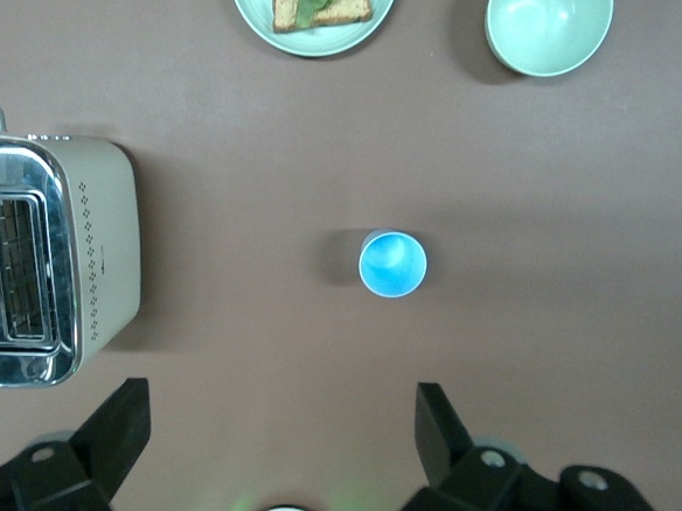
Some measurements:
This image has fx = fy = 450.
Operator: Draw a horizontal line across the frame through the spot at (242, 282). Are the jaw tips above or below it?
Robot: Below.
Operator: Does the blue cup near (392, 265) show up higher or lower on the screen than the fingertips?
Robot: Higher.
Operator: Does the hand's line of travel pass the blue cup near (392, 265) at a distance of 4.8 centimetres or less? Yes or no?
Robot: No.
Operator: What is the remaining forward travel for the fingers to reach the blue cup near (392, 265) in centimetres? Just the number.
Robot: 43.1
